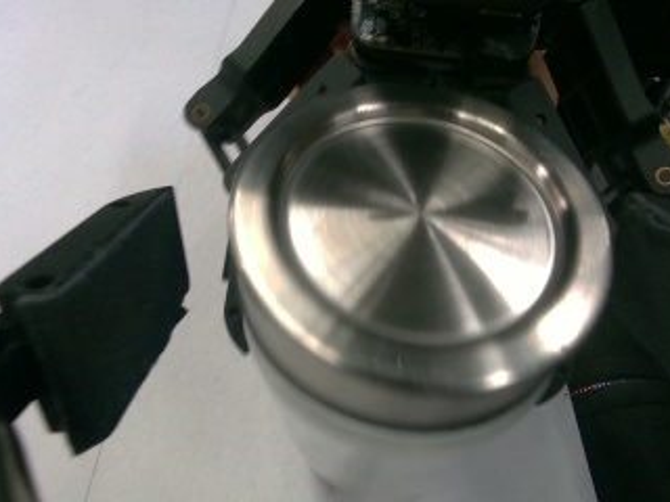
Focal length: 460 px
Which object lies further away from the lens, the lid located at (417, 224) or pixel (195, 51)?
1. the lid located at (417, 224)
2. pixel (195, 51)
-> 2
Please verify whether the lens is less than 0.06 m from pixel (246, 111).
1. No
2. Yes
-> 1
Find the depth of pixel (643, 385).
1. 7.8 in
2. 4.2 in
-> 1
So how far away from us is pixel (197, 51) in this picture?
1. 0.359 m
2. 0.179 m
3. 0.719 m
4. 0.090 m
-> 1
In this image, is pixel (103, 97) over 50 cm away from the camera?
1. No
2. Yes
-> 1
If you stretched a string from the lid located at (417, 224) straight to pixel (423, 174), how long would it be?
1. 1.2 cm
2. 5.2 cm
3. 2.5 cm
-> 1
